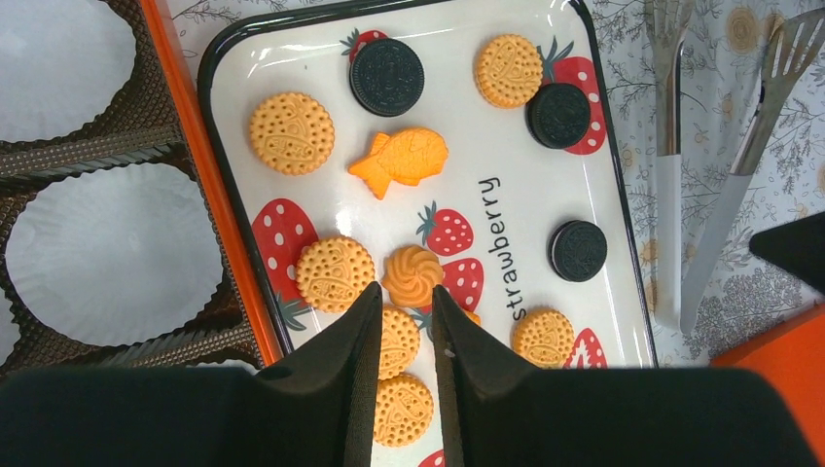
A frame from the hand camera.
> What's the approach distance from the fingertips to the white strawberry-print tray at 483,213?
121 mm or so.
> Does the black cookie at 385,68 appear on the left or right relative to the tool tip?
The black cookie at 385,68? left.
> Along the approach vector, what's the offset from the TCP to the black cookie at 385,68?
Looks like 164 mm.
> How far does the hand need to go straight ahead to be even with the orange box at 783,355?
The orange box at 783,355: 84 mm.
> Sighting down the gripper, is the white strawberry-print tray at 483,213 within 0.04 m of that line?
nope
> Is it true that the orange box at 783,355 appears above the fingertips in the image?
Nope.
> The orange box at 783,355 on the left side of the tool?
nope
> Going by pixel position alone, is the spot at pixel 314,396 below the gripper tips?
Yep.
